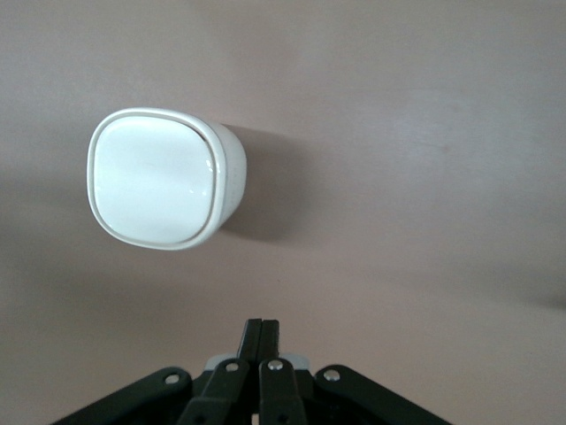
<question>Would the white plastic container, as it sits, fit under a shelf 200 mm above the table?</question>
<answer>yes</answer>
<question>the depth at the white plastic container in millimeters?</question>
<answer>309 mm</answer>
